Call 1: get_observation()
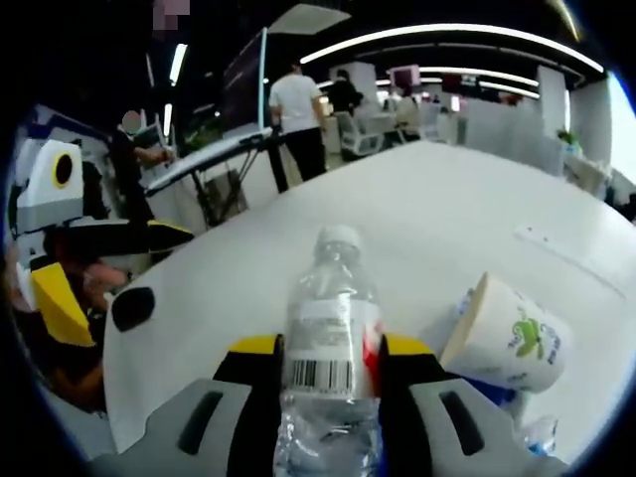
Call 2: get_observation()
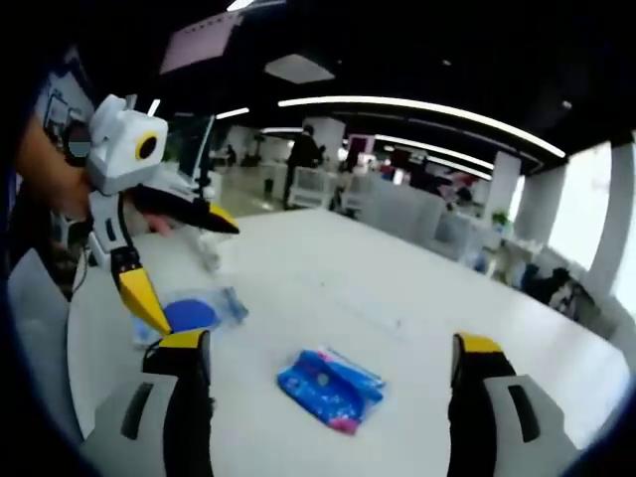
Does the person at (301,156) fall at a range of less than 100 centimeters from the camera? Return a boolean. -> False
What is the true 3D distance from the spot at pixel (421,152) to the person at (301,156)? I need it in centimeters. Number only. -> 199.1
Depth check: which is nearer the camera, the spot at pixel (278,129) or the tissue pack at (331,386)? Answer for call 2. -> tissue pack at (331,386)
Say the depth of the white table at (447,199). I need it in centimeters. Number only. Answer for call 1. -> 32.5
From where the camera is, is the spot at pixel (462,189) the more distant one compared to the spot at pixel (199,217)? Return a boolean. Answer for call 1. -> False
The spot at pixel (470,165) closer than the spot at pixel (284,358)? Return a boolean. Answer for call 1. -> False
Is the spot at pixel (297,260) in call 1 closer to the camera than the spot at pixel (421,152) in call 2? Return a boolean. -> True
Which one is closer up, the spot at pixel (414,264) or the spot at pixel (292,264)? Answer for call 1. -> spot at pixel (414,264)
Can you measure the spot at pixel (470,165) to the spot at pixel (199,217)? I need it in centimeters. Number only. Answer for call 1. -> 165.4
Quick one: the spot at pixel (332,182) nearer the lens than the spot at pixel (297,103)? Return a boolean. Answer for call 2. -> True
